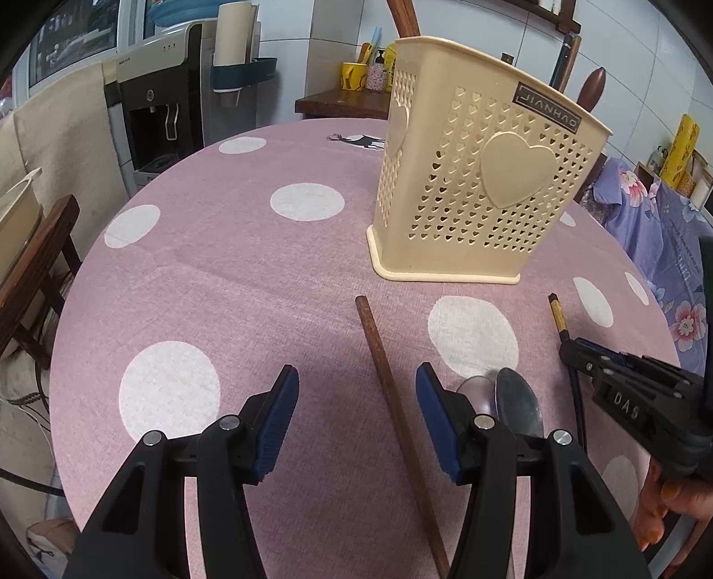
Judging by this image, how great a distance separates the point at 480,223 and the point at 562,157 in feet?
0.24

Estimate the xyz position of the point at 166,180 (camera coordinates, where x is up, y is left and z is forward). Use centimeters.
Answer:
(13.4, 22.9, 26.0)

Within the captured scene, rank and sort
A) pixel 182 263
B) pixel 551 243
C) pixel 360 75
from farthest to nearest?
pixel 360 75, pixel 551 243, pixel 182 263

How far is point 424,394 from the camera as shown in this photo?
101mm

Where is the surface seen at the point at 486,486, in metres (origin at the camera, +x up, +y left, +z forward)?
(-0.044, -0.030, 0.046)

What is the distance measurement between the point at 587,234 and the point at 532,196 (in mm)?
317

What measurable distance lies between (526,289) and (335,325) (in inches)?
6.55

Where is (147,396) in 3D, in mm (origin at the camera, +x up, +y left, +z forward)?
(-59, 117, 113)

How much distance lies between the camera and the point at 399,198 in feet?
0.49

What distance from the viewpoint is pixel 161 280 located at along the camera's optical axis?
166mm

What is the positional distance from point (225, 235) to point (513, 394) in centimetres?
23.0

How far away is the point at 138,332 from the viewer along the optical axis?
0.449 ft

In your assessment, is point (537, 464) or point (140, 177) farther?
point (140, 177)

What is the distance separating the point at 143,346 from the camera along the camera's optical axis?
0.432 ft

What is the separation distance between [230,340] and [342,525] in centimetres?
11.6

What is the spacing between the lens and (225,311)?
15.8cm

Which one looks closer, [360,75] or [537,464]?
[537,464]

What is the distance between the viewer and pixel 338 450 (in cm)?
11.6

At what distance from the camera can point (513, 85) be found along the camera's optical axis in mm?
88

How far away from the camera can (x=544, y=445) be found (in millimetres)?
59

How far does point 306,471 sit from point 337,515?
0.087ft

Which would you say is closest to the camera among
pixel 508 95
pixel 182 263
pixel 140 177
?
pixel 508 95

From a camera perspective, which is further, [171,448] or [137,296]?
[137,296]
